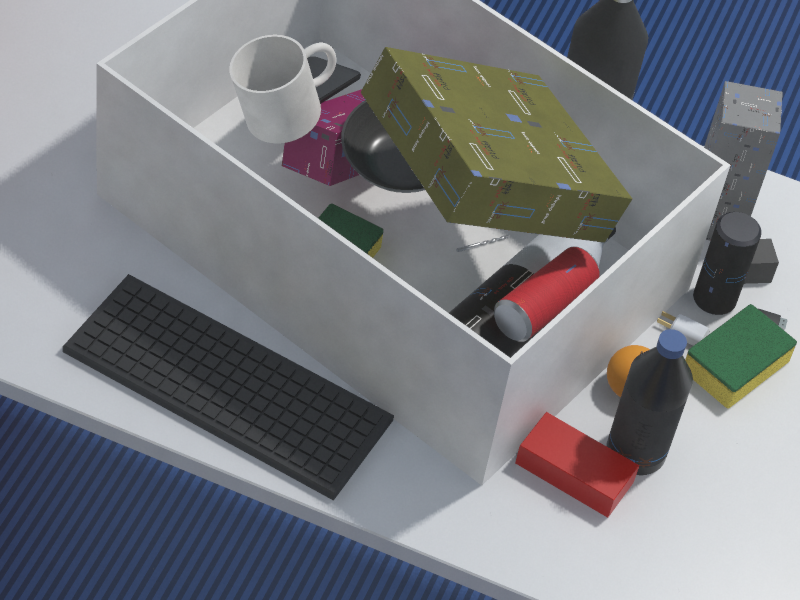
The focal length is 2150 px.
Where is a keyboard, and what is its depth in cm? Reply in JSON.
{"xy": [230, 386], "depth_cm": 239.8}
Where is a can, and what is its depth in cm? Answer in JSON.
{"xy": [727, 263], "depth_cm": 248.7}
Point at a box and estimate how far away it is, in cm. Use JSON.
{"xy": [577, 464], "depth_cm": 235.8}
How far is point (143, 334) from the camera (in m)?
2.431
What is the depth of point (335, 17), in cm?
273.8
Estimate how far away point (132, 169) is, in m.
2.489
